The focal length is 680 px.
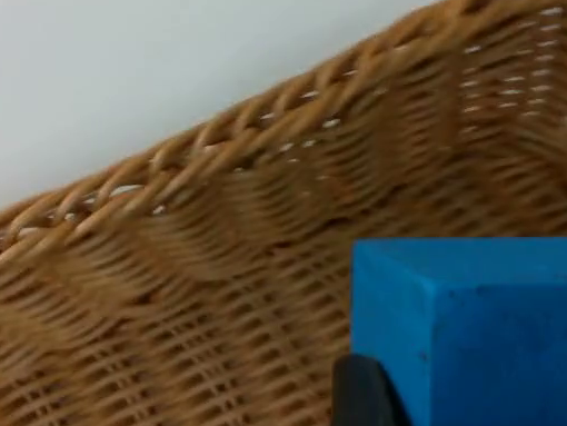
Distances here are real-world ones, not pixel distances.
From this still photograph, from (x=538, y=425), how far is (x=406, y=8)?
19.3 cm

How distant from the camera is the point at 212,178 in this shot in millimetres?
186

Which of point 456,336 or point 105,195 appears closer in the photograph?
point 456,336

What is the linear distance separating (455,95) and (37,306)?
13.8 cm

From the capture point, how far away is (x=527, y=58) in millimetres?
209

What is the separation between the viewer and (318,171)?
0.201 meters

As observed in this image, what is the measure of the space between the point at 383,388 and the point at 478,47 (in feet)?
0.425

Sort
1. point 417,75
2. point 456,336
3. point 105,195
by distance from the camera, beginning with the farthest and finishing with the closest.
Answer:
point 417,75, point 105,195, point 456,336

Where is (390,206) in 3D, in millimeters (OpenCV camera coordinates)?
(35, -2, 222)

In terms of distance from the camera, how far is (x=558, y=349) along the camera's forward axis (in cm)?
9.2

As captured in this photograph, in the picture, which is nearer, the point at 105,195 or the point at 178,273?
the point at 105,195

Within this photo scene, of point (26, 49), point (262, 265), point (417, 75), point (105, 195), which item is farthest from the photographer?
point (26, 49)

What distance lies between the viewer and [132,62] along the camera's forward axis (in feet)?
0.806

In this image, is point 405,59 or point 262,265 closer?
point 405,59

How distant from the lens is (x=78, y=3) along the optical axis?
25.0 cm

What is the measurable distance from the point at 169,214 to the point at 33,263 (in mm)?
38

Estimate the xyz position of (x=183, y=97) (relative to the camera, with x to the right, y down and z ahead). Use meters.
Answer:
(-0.036, -0.042, 0.243)

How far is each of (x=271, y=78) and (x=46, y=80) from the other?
0.081 metres

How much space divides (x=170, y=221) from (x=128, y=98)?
7.1 centimetres

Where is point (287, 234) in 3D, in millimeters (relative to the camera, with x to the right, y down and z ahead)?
(1, 7, 215)

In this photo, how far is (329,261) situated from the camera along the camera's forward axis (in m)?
0.216

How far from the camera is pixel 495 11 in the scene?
19.1 cm

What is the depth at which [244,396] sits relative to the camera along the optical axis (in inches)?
8.07
